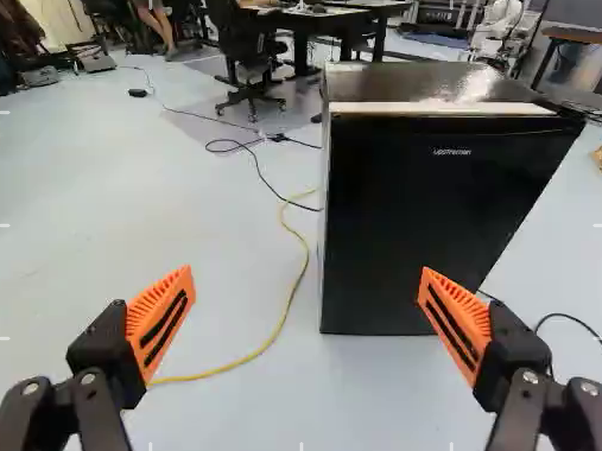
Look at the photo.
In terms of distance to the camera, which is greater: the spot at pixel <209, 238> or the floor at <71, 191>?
the floor at <71, 191>
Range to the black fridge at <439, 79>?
about 0.66 meters
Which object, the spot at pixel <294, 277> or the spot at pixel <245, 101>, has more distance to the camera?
the spot at pixel <245, 101>
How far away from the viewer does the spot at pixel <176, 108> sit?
about 2.65 meters
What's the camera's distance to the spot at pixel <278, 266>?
about 1.24 meters
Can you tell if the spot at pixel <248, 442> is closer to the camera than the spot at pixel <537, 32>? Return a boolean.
true
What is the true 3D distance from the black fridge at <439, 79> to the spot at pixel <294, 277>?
about 0.86 meters
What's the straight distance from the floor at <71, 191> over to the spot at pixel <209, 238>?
about 1.01 meters
